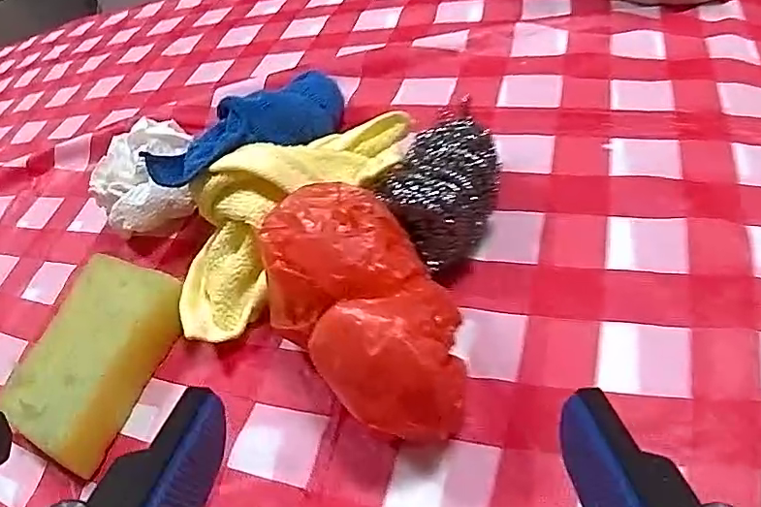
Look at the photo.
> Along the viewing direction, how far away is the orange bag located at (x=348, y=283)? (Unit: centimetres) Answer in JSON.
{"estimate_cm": 18.6}
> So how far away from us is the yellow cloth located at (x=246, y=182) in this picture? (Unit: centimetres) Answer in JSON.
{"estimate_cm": 24.4}
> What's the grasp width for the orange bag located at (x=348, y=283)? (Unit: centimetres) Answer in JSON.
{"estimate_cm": 4.6}
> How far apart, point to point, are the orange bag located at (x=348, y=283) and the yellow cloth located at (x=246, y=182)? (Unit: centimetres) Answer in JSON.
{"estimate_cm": 8.4}
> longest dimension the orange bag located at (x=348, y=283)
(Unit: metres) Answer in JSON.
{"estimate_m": 0.098}
